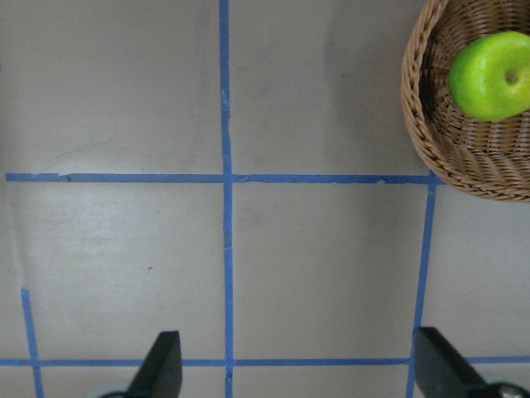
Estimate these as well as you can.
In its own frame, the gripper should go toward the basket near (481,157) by twenty-two centimetres to the right and seven centimetres up.
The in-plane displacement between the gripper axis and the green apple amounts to nineteen centimetres to the right and fifteen centimetres up.
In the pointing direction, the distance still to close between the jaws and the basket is twenty-seven centimetres.
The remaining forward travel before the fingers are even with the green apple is twenty centimetres.
